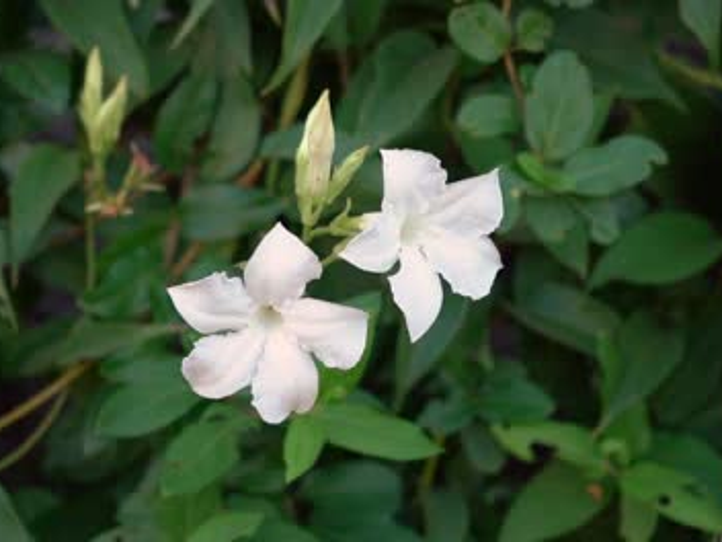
I'd like the distance from the camera to the flower cluster.
a) 43.1 cm
b) 15.2 cm
c) 25.6 cm
-> a) 43.1 cm
How wide must the gripper open to fit around the flower bud at pixel column 314, row 159?
-> 0.8 cm
which one is more distant the flower bud at pixel column 314, row 159 or the green leaf at pixel column 91, row 343
a) the green leaf
b) the flower bud
-> a) the green leaf
Before I do anything, I need to know how wide the white flower at pixel column 267, row 329 is.
a) 4.4 cm
b) 2.1 cm
-> a) 4.4 cm
At what distance from the camera does the small leaf at pixel column 661, row 251 appear?
a) 28.8 cm
b) 57.7 cm
c) 230.7 cm
d) 115.4 cm
-> b) 57.7 cm
Please tell me how long the flower cluster is.
a) 5.1 cm
b) 9.1 cm
c) 16.4 cm
-> b) 9.1 cm
What's the depth of the white flower at pixel column 267, row 329 in this frame?
a) 44.5 cm
b) 95.6 cm
c) 205.3 cm
d) 20.7 cm
-> a) 44.5 cm
